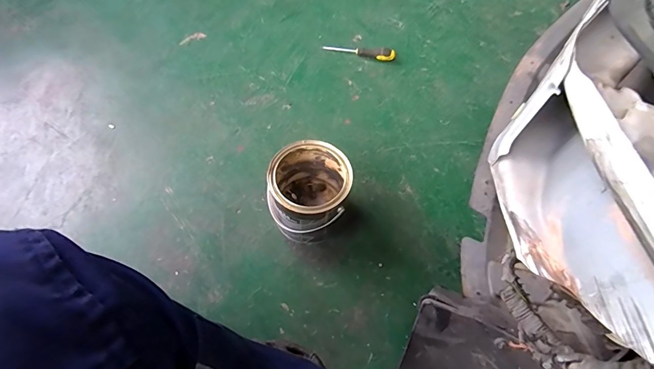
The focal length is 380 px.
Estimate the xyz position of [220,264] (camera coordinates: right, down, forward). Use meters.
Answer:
(-0.223, 0.167, 0.781)

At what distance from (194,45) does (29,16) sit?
1.659 ft

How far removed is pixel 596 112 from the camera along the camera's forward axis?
275mm

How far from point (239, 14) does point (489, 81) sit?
0.770 meters

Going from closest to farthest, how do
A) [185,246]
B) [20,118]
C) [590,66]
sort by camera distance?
[590,66], [185,246], [20,118]

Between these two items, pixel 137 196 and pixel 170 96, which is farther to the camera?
pixel 170 96

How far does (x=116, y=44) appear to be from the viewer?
1.076 m

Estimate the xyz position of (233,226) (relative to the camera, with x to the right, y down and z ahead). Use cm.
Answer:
(-20.4, 9.2, 81.5)

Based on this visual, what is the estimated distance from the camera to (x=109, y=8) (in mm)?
1146

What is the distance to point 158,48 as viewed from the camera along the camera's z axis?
106.2 cm

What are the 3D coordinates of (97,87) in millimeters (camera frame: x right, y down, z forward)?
(-607, -256, 985)

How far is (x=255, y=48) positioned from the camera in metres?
1.103

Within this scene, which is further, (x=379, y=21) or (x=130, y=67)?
(x=379, y=21)

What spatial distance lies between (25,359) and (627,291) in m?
0.348

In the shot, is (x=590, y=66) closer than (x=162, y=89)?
Yes

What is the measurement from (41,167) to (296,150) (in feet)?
2.000

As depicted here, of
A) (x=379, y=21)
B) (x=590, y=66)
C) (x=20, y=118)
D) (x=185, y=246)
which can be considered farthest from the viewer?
(x=379, y=21)

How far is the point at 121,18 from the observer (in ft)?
3.688

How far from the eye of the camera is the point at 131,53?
41.73 inches

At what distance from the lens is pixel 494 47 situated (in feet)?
3.742

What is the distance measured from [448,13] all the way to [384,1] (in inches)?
8.16

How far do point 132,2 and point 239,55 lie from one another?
1.354ft

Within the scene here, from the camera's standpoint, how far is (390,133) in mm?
975
